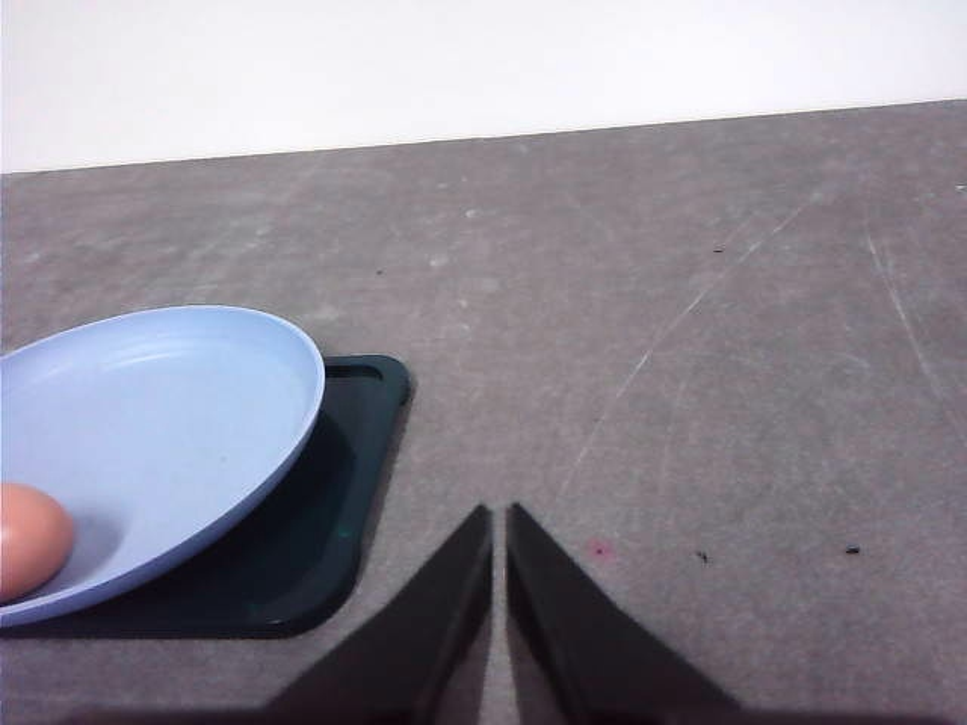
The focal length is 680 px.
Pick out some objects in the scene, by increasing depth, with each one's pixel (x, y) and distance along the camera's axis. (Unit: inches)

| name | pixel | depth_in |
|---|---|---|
| orange ball | [37, 535] | 9.4 |
| black tray | [293, 561] | 10.2 |
| light blue plate | [157, 432] | 12.8 |

